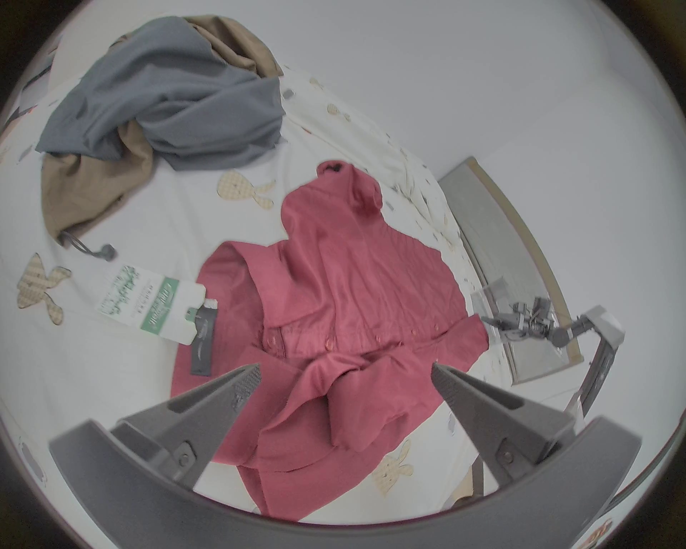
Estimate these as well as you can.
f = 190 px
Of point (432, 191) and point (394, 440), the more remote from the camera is point (432, 191).
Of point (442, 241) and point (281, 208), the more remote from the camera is point (442, 241).
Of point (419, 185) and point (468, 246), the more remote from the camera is point (468, 246).
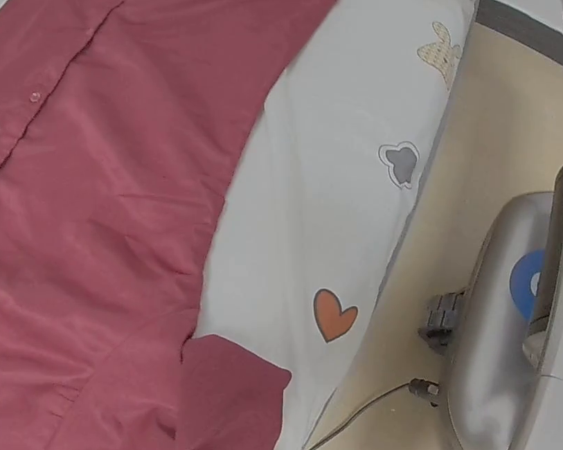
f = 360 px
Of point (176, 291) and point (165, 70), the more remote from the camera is point (165, 70).
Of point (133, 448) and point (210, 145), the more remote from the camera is point (210, 145).
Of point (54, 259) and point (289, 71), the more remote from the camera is point (289, 71).
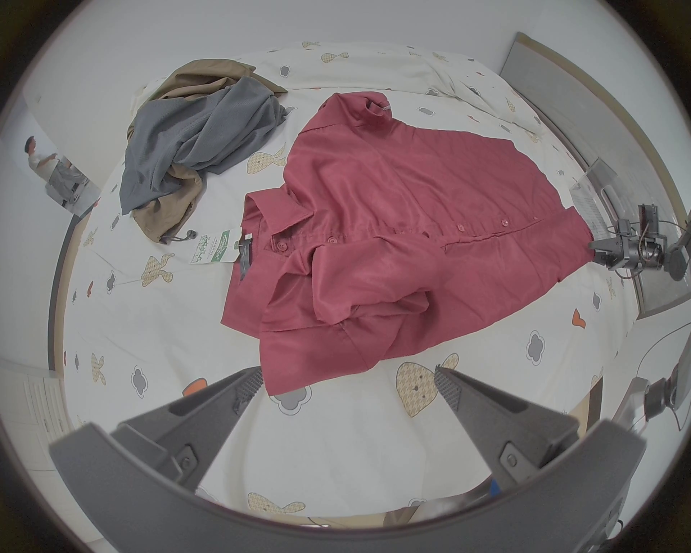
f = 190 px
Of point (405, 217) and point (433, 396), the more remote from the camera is point (405, 217).
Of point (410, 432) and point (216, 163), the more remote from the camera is point (216, 163).
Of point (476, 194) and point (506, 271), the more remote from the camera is point (476, 194).
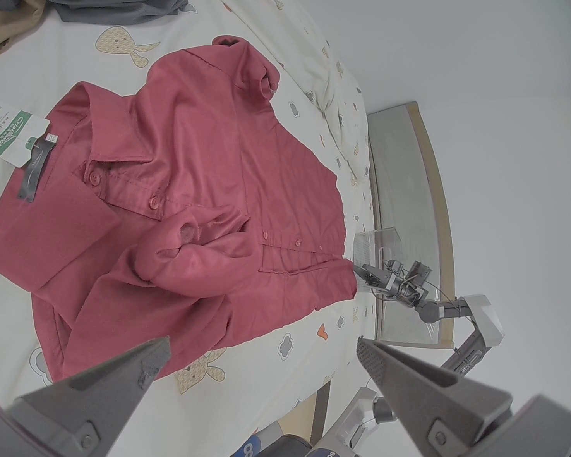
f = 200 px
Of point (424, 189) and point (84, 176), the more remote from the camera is point (424, 189).
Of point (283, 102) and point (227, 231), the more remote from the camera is point (283, 102).
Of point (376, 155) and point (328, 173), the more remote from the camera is point (376, 155).
